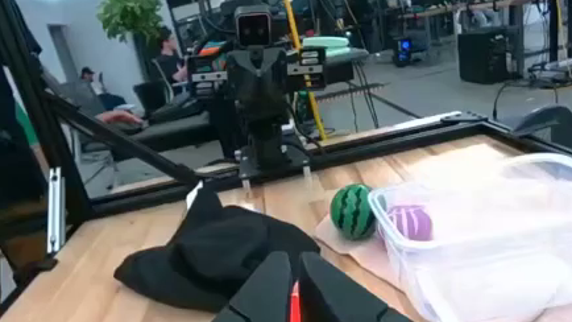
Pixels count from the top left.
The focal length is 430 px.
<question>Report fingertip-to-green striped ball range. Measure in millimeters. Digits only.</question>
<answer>369</answer>
